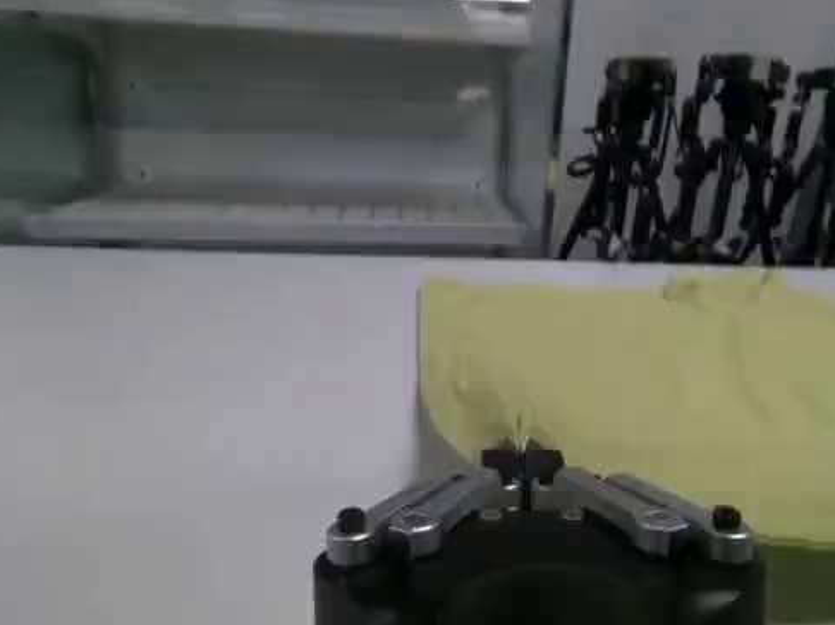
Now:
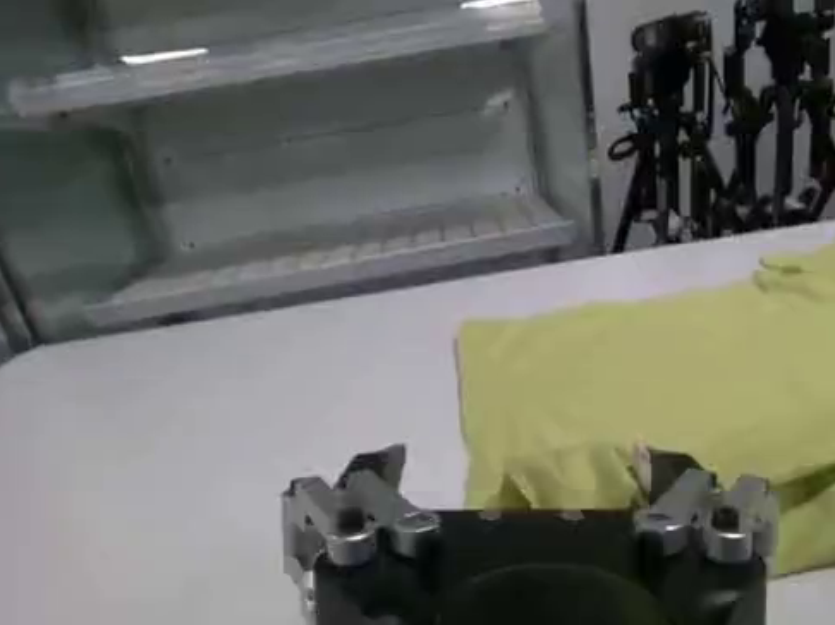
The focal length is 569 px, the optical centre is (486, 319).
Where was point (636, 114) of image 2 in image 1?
[599, 137]
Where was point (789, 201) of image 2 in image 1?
[718, 245]
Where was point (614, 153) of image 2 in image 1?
[572, 170]
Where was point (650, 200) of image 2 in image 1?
[597, 219]
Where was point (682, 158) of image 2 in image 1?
[632, 187]
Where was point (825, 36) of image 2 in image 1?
[772, 106]
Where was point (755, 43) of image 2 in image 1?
[712, 98]
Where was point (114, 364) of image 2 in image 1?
[68, 274]
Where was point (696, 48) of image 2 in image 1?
[661, 91]
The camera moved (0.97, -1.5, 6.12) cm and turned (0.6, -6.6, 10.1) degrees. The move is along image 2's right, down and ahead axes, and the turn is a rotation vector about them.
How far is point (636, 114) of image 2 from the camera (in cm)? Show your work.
Match in image 1: (599, 137)
Lens distortion: small
Without the rotation = (599, 137) rotated by (-0.6, 6.6, -10.1) degrees = (634, 116)
Disparity in x = 634 - 636 = -2 px, too small to triangulate
Depth ≈ 124.2 cm
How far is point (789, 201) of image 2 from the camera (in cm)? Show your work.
Match in image 1: (718, 245)
Lens distortion: small
Without the rotation = (718, 245) rotated by (-0.6, 6.6, -10.1) degrees = (780, 200)
Disparity in x = 780 - 789 = -9 px, too small to triangulate
Depth ≈ 130.6 cm
